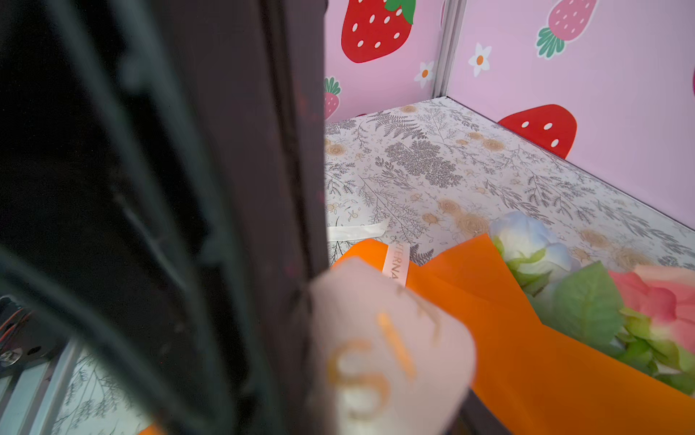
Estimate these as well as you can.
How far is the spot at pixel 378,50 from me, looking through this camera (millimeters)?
roughly 578 mm
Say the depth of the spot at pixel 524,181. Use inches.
roughly 15.3 in
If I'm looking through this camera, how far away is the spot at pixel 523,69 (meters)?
roughly 0.484 m
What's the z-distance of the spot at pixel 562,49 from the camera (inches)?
roughly 16.5 in
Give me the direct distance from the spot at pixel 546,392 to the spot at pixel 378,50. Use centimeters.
roughly 63.0 cm
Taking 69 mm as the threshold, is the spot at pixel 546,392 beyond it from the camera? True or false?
true
